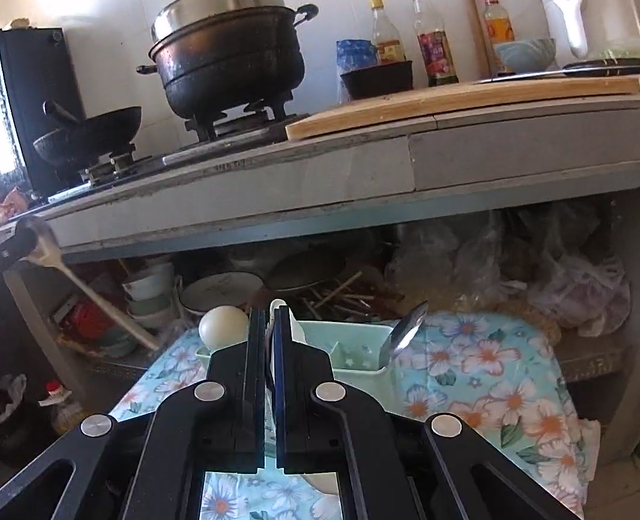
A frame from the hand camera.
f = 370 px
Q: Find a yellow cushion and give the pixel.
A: I can't tell, because I don't see any yellow cushion.
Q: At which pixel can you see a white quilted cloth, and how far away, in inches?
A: I can't see the white quilted cloth here.
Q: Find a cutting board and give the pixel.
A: <462, 99>
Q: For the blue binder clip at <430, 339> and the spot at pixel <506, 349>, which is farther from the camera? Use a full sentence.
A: No blue binder clip in view, so I can't say.
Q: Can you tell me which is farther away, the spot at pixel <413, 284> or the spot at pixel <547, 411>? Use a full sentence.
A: Of the spot at pixel <413, 284> and the spot at pixel <547, 411>, the one with the larger depth is the spot at pixel <413, 284>.
